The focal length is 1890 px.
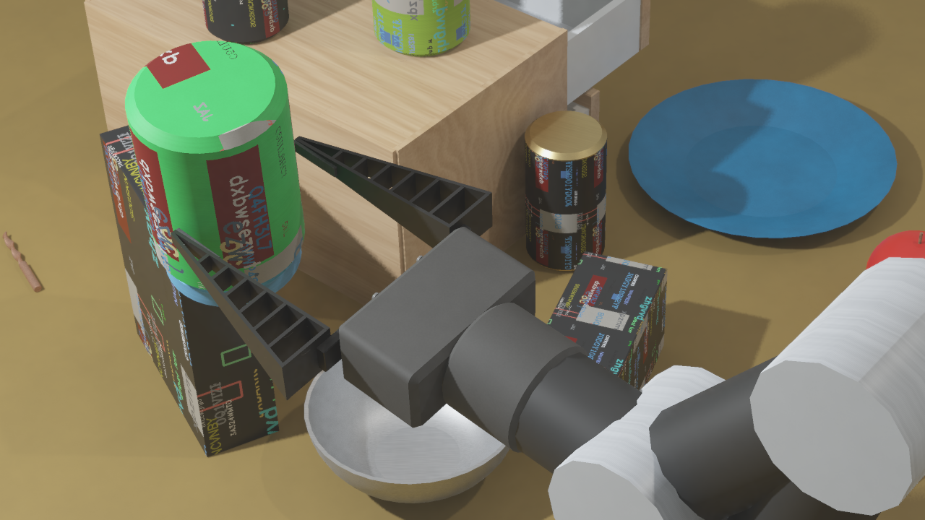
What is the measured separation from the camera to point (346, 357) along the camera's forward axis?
0.978m

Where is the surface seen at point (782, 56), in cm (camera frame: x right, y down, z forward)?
(30.5, -19.4, 180.4)

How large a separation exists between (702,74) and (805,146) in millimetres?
148

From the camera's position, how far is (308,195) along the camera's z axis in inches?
59.69

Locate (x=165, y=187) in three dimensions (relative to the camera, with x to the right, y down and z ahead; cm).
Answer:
(-16.1, -3.9, 102.3)

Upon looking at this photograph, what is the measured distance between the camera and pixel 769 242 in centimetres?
159.2

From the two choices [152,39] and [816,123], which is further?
[816,123]

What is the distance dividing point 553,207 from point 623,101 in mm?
265

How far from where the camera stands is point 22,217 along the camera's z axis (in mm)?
1650

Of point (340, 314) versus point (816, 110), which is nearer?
point (340, 314)

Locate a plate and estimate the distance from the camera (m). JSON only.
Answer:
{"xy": [762, 158], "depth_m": 1.675}

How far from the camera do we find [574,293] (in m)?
1.427

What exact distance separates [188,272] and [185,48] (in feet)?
0.419

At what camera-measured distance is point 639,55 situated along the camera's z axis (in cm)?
181.3

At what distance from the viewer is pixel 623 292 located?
1426 mm

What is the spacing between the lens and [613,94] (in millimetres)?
1765

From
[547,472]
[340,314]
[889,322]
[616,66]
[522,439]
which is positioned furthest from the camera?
[616,66]

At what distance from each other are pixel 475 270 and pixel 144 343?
583 millimetres
